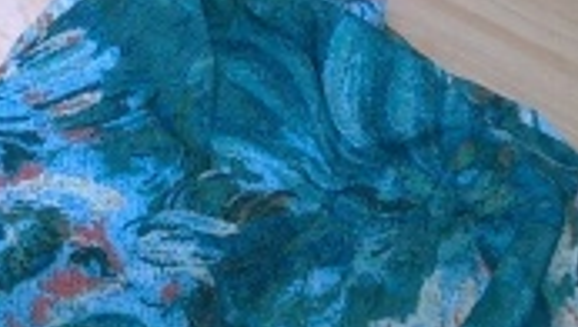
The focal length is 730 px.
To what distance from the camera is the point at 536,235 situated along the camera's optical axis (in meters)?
0.205

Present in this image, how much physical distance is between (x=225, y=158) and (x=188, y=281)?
4.1 cm

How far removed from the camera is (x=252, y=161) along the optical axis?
226 mm

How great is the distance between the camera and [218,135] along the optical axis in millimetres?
230

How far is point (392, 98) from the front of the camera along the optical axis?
0.223 metres

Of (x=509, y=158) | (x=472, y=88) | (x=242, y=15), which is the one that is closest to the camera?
(x=509, y=158)

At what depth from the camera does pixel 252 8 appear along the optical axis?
0.232 meters

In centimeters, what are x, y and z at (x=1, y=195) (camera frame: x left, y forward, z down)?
(8.5, 20.6, 1.0)

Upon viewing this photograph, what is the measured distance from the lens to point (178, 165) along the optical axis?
219 millimetres

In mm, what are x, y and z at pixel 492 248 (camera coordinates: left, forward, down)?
(-53, 204, 22)

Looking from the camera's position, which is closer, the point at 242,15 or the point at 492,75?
the point at 242,15

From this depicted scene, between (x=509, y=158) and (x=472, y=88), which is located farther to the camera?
(x=472, y=88)

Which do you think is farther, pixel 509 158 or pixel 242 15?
pixel 242 15

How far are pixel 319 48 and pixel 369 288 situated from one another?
7.3 centimetres

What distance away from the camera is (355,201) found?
0.732 ft

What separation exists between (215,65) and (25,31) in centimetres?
7.8

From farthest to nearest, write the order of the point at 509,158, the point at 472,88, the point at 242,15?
the point at 472,88 → the point at 242,15 → the point at 509,158

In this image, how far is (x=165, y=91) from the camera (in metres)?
0.228

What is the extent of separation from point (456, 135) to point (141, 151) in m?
0.091

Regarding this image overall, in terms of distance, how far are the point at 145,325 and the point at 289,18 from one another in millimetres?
103

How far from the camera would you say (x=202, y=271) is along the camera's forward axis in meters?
0.209

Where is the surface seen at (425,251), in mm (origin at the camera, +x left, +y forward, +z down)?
(-37, 213, 24)

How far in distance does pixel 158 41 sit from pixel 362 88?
2.65 inches
